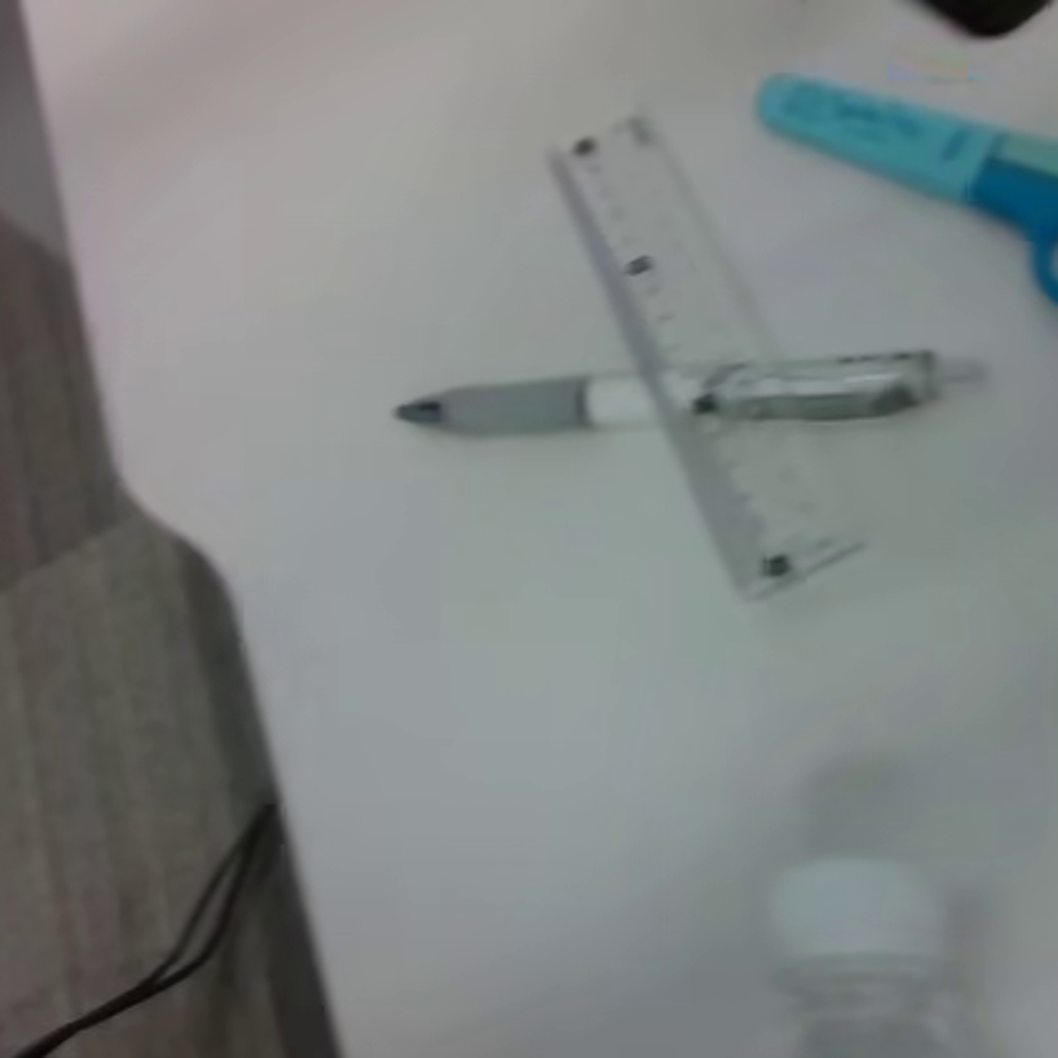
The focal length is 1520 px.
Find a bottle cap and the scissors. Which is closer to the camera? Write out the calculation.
Bottle cap: at (835, 905), depth ≈ 30.0 cm
Scissors: at (1046, 187), depth ≈ 34.3 cm
Depths: 30.0 < 34.3
Closer: bottle cap
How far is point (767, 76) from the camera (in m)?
0.393
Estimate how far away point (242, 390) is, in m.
0.414
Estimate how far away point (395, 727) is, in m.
0.356
